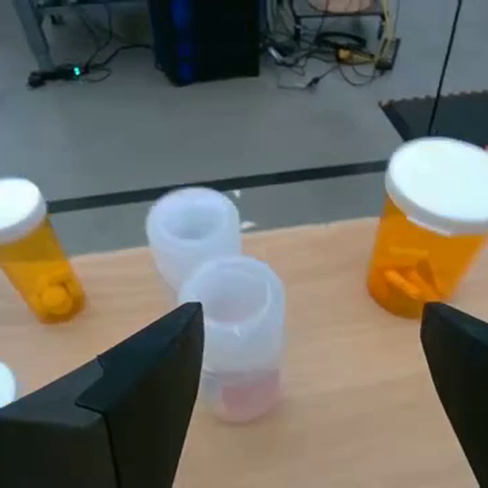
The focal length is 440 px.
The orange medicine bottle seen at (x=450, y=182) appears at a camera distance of 15.0 cm.
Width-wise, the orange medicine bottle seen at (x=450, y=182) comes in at 3.9 cm.
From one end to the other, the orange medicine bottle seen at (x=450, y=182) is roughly 7.4 cm.
